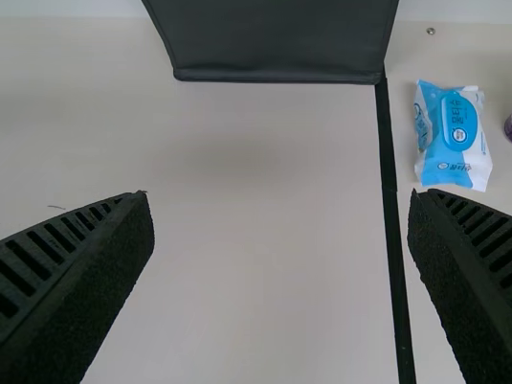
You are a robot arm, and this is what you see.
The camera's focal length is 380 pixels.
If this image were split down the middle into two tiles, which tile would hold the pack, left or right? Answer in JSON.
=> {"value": "right"}
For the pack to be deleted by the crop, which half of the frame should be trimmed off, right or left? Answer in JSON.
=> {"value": "right"}
